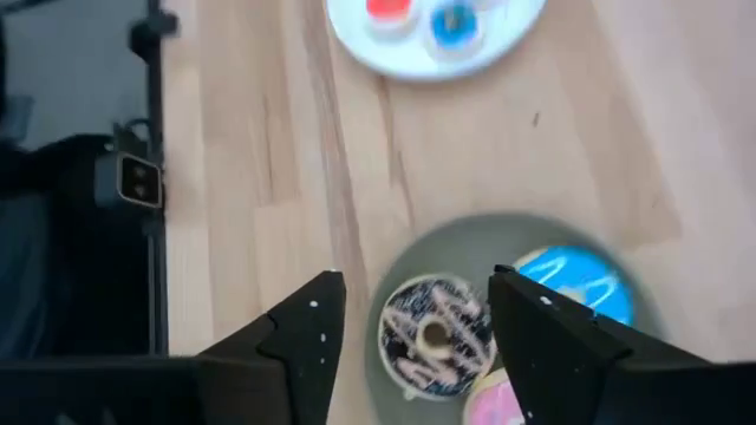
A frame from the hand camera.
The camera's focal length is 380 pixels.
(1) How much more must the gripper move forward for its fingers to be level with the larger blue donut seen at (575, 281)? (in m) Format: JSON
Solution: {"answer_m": 0.120}
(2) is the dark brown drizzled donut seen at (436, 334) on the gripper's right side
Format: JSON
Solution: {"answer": true}
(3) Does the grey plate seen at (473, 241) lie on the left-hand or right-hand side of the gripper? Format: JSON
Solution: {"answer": "right"}
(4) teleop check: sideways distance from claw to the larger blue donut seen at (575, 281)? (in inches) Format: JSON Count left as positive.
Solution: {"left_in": -4.6}
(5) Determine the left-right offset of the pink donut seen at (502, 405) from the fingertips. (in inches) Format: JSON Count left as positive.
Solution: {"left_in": -2.5}
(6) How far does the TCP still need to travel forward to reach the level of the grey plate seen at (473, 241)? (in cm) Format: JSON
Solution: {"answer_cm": 16.7}
